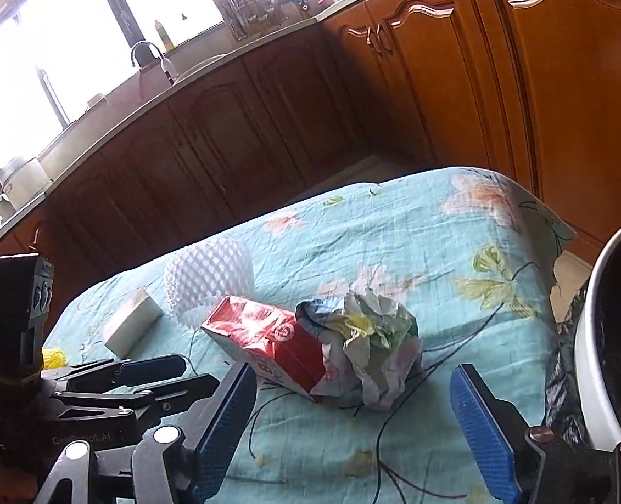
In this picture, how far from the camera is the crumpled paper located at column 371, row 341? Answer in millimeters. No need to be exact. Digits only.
151
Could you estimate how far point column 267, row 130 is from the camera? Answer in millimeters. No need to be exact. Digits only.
1413
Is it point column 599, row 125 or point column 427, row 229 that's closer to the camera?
point column 427, row 229
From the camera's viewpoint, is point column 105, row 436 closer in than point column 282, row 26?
Yes
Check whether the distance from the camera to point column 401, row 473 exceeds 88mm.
Yes
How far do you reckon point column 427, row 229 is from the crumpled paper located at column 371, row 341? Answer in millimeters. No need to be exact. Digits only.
139
